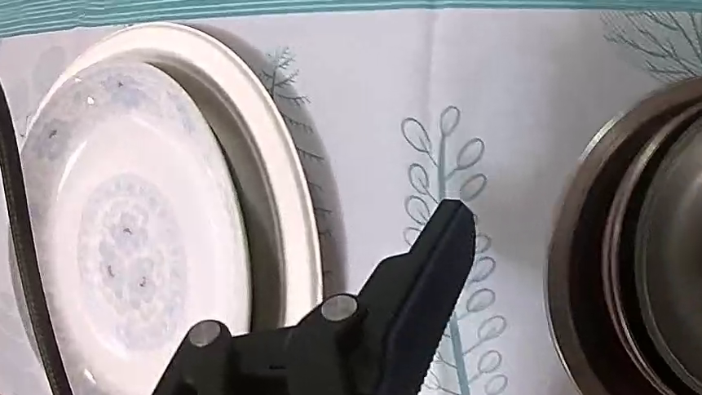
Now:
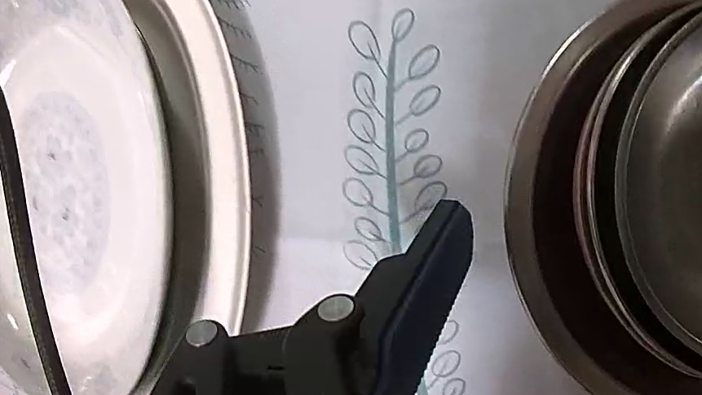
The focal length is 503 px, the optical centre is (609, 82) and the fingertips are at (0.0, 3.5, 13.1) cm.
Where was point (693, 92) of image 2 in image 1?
out of view
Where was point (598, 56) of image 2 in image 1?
[625, 146]
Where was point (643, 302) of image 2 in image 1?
[660, 359]
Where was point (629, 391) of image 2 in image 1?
out of view
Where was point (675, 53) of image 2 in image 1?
[693, 139]
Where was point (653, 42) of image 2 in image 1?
[674, 132]
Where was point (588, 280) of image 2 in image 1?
[616, 342]
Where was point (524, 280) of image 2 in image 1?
[564, 343]
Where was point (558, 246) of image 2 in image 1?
[590, 315]
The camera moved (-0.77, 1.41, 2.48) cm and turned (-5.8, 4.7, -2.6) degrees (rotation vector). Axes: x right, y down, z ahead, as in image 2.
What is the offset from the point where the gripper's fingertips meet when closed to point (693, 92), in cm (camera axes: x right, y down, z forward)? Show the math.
Match in image 1: out of view, so can't triangulate
Estimated depth ≈ 13.7 cm
Right of the camera = (x − centre x) × depth ÷ focal length = (693 − 609) × 13.7 ÷ 503 = 2.3 cm
Down from the camera = (y − centre y) × depth ÷ focal length = (92 − 82) × 13.7 ÷ 503 = 0.3 cm
From the fingertips = (right, down, depth) − fingertips = (2.3, 0.3, 13.7) − (0.0, 3.5, 13.1) = (2.3, -3.2, 0.6) cm
Would the fingertips close on that exact spot? no
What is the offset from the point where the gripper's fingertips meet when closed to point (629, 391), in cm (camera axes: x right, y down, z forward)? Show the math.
Match in image 1: out of view, so can't triangulate
Estimated depth ≈ 12.5 cm
Right of the camera ≈ 0.6 cm
Down from the camera ≈ 8.9 cm
From the fingertips = (right, down, depth) − fingertips = (0.6, 8.9, 12.5) − (0.0, 3.5, 13.1) = (0.6, 5.4, -0.6) cm
Would the fingertips close on that exact spot? no
